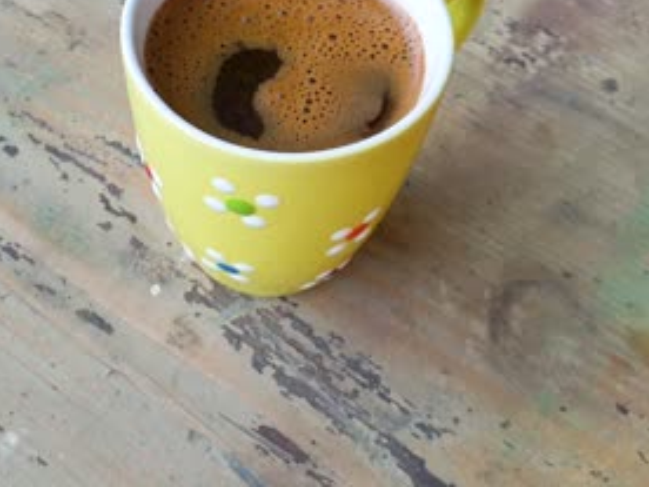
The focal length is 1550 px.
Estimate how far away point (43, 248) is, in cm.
43.5
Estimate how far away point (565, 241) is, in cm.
43.7
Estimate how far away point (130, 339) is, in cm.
41.9
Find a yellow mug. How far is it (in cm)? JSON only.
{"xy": [290, 189], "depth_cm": 36.9}
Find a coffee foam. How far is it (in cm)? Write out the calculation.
Location: (309, 43)
Edges: (151, 24), (419, 74)
Size in pixels = sqrt((419 - 151)^2 + (74 - 24)^2) = 273 px
Actual size: about 7.2 cm
Depth = focal length * actual size / size in pixels = 1550 * 7.2 / 273 = 40.9 cm
